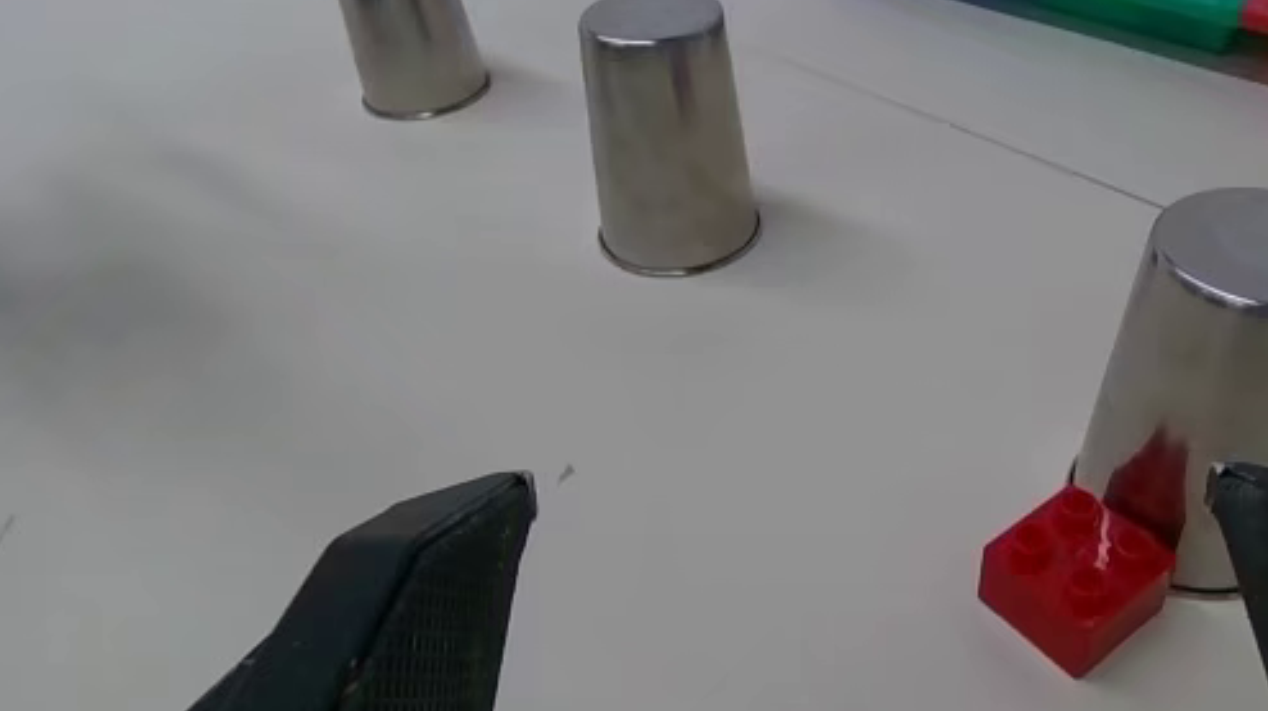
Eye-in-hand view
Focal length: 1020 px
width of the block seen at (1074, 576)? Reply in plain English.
Width-wise, the block seen at (1074, 576) comes in at 0.034m.

